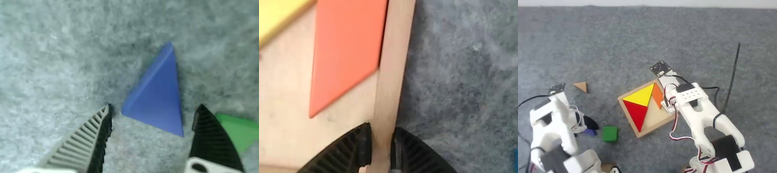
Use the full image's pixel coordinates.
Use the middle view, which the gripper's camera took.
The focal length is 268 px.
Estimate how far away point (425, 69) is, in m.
0.118
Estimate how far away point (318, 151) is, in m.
0.124
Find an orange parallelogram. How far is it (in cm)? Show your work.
Pixel: (351, 37)
Edges: (316, 27), (382, 36)
Span in the image = √((382 − 316)² + (36 − 27)²) = 67 px
Physical span ≈ 2.7 cm
Depth = focal length × physical span ÷ span in the image = 268 × 2.7 ÷ 67 = 10.8 cm
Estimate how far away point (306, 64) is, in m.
0.115
